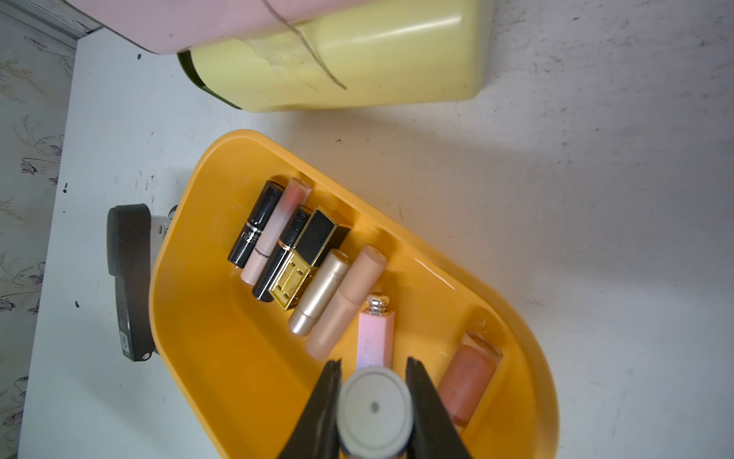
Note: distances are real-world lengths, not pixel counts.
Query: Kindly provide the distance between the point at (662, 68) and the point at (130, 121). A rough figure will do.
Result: 54 cm
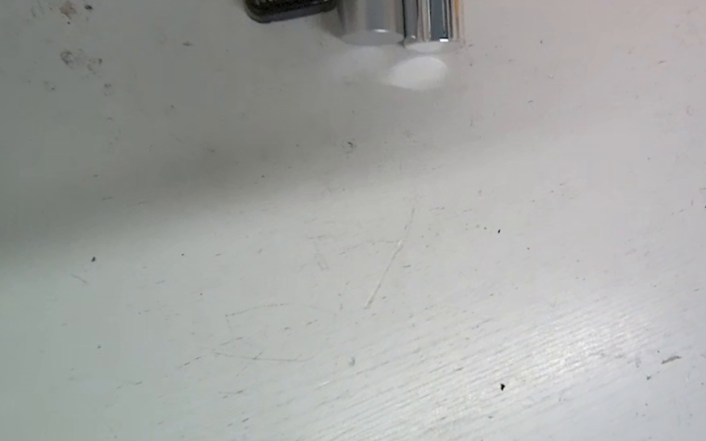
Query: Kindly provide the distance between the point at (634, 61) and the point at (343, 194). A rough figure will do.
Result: 14 cm
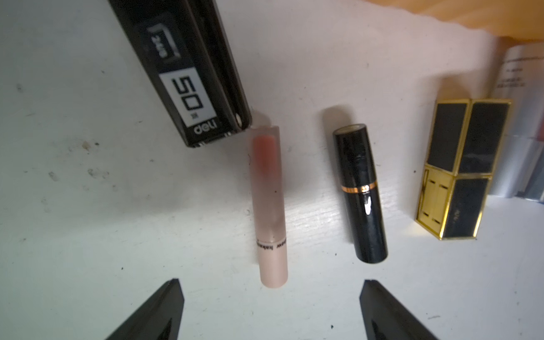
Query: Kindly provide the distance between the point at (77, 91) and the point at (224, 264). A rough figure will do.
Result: 13 cm
